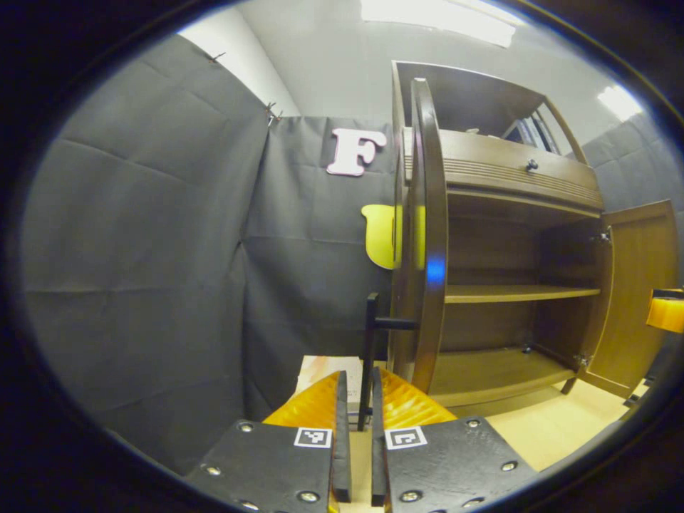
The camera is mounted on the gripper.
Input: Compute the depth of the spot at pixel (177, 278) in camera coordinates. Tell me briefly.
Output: Maybe 24.1 inches.
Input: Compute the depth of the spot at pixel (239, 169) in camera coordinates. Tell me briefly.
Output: Maybe 36.0 inches.
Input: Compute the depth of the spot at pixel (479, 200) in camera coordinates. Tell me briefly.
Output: Maybe 17.6 inches.
